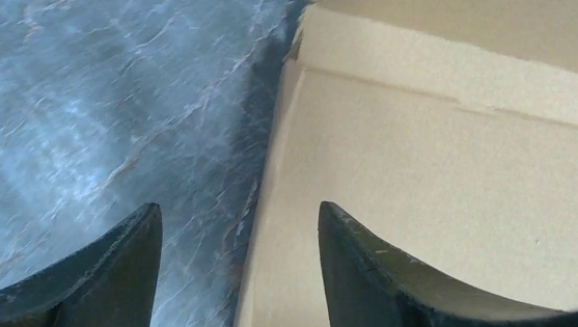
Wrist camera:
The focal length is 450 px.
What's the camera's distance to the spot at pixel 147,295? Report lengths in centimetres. 12.2
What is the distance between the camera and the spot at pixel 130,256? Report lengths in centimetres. 10.3
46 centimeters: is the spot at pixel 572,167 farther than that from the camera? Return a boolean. False
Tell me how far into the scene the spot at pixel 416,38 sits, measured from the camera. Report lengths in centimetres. 20.7
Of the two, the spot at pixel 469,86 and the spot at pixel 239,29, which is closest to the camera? spot at pixel 239,29
